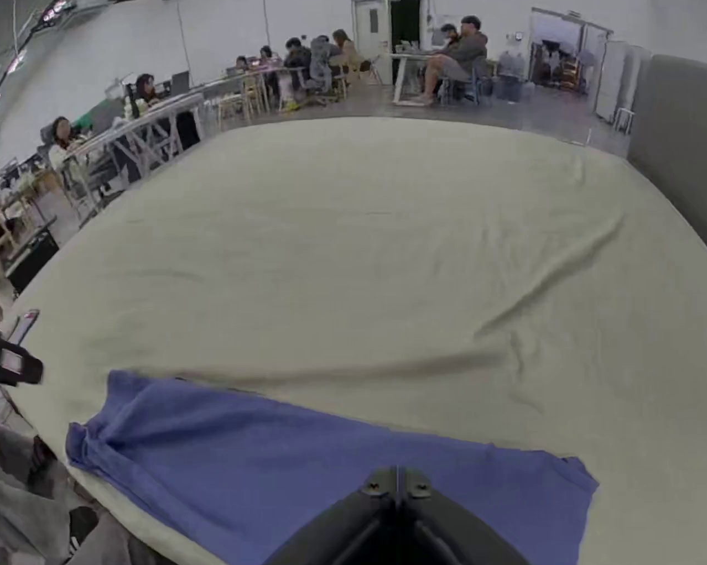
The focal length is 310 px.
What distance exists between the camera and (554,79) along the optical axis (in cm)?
520.3

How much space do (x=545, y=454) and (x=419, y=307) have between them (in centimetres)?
23.1

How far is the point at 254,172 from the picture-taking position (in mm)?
875

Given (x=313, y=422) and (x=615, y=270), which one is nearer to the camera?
(x=313, y=422)

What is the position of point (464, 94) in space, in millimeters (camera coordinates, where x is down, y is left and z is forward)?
(-2903, -1543, 4043)

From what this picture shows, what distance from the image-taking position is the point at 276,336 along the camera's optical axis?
15.03 inches

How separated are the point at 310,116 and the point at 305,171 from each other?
11.937 feet

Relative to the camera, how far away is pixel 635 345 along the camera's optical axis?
297 mm

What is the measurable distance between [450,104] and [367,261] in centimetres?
459.5

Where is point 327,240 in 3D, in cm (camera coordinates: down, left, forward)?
(-7.1, 4.4, 53.4)

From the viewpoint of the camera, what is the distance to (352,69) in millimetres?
4834

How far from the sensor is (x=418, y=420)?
0.277 m

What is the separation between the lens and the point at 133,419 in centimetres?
27.9

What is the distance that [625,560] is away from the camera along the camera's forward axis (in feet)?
0.400

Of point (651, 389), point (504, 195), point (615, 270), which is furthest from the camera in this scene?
point (504, 195)

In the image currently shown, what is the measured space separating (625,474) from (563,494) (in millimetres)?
84

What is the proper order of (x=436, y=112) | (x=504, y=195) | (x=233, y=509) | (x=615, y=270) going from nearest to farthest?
(x=233, y=509) → (x=615, y=270) → (x=504, y=195) → (x=436, y=112)

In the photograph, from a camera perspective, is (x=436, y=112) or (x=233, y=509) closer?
(x=233, y=509)

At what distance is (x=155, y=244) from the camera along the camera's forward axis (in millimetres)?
637

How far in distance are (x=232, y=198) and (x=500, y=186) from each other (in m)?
0.642

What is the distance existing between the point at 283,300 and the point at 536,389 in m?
0.340

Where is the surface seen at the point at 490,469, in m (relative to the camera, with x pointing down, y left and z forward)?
(0.160, -0.117, 0.219)

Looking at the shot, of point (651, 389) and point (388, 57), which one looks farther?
point (388, 57)
